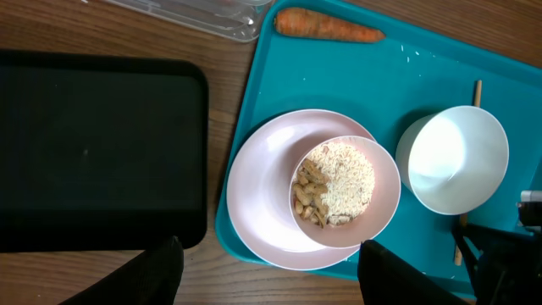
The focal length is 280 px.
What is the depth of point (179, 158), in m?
0.303
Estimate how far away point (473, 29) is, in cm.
32.4
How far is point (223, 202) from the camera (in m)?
0.310
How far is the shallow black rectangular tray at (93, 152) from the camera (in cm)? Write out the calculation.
True size ≈ 20.0 cm
Opposite edges: (104, 56), (104, 249)
Size in pixels = 249 - 56 = 193 px
Distance from the camera = focal length × true size / size in pixels = 280 × 20.0 / 193 = 29.0 cm
